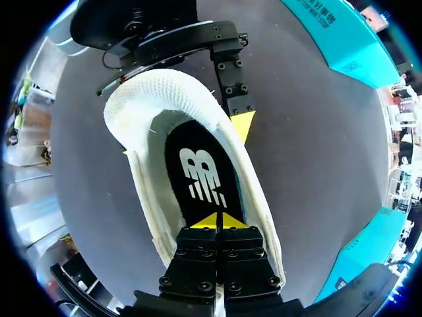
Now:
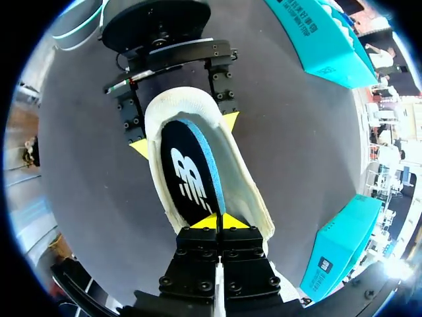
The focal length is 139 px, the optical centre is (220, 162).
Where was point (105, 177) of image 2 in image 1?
[110, 180]
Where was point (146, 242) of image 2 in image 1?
[149, 250]
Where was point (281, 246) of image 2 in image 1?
[298, 266]
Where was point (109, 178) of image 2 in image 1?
[114, 181]
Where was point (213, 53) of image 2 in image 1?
[214, 37]
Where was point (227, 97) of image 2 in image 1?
[239, 92]
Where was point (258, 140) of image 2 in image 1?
[280, 146]
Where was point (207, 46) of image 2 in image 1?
[206, 29]
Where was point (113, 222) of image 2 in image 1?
[117, 225]
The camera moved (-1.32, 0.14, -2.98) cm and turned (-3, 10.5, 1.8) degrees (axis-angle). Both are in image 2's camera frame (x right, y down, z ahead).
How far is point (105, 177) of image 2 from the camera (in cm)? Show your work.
In image 1: (110, 180)
Lens distortion: too large to triangulate
Depth by eye ≈ 15.5 cm
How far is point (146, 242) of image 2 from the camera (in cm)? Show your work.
In image 1: (149, 250)
Lens distortion: too large to triangulate
Depth by eye ≈ 17.8 cm
